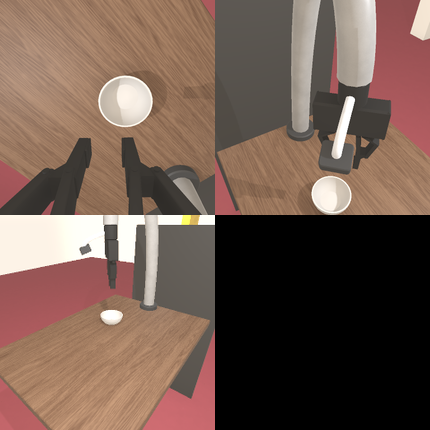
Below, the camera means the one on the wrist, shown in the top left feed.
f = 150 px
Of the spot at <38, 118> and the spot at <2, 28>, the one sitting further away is the spot at <38, 118>.
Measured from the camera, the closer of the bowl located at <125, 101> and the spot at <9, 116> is the bowl located at <125, 101>.
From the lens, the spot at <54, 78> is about 12.2 inches away.
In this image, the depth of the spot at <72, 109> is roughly 13.0 inches.
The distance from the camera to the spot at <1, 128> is 14.4 inches.
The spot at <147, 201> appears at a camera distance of 16.0 inches.
